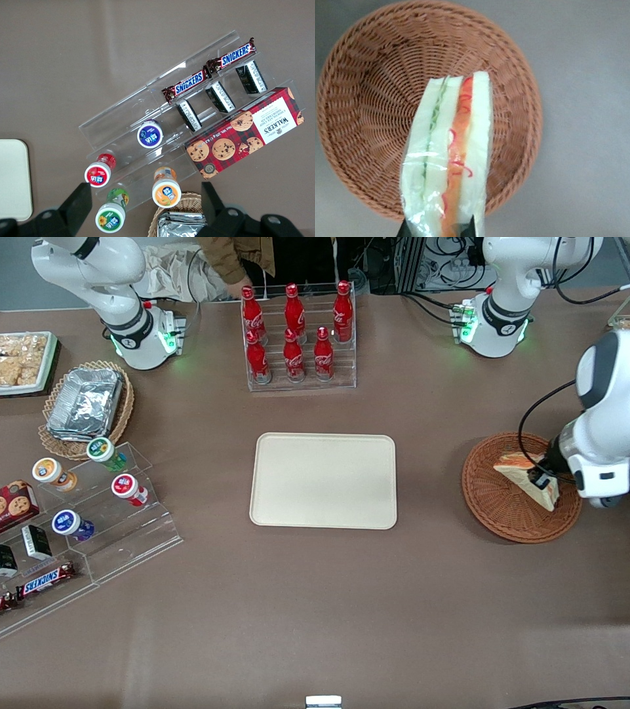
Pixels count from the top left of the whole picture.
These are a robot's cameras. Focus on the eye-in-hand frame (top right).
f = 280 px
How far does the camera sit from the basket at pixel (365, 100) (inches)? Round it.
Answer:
Depth: 16 in.
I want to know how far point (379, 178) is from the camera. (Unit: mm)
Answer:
406 mm from the camera.
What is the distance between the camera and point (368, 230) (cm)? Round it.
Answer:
46 cm or so.
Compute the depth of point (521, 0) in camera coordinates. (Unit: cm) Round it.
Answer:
That's 37 cm.
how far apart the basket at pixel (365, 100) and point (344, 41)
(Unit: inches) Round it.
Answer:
approx 4 in
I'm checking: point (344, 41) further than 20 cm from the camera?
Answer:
yes
